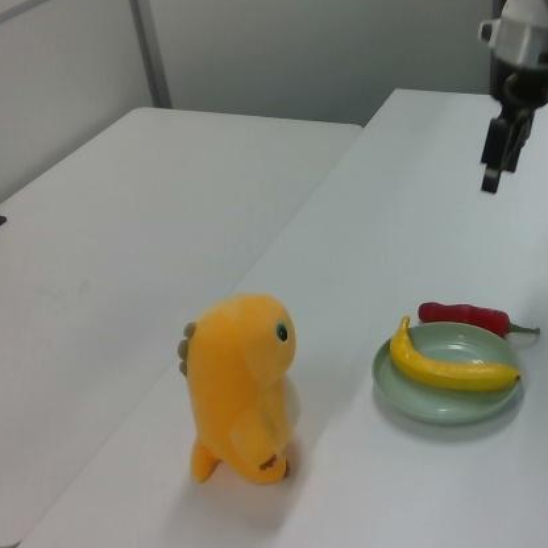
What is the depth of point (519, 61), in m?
0.985
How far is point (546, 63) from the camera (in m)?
0.984
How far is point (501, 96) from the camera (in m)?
1.025
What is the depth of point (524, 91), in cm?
100.7
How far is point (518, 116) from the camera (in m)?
1.032
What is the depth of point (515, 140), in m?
1.042
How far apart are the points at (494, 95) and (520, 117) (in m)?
0.047
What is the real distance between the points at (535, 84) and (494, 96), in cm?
5.5
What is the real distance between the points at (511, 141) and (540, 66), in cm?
10.2
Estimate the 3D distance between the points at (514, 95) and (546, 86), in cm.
4.2
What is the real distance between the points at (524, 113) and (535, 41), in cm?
11.6
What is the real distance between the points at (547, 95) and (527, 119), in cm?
4.7
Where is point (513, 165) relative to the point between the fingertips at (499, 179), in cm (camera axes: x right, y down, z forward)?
2.4, -2.5, 2.8
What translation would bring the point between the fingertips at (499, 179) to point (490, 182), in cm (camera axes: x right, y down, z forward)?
-2.2, 1.2, -5.4
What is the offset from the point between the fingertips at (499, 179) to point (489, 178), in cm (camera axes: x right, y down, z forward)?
-2.4, 0.7, -5.5
